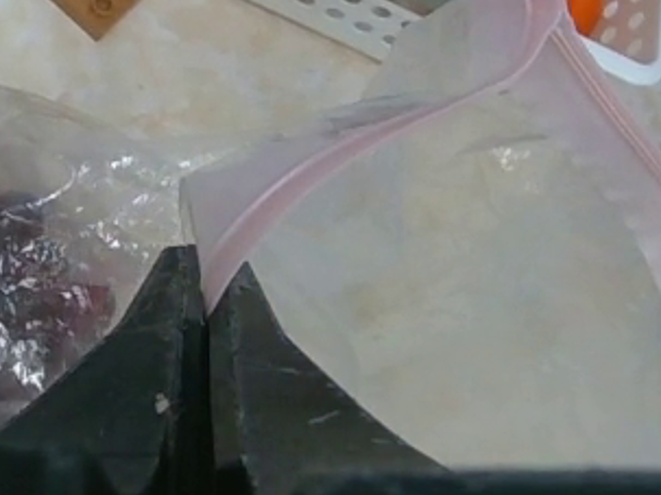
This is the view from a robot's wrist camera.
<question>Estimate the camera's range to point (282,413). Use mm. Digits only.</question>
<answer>89</answer>
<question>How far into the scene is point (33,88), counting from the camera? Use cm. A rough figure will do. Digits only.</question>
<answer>36</answer>
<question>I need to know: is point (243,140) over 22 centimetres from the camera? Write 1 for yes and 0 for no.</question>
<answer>1</answer>
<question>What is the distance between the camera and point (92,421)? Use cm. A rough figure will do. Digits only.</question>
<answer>8</answer>
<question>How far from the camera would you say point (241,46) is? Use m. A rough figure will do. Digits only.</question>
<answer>0.41</answer>
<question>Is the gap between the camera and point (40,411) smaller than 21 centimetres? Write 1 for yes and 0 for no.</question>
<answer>1</answer>
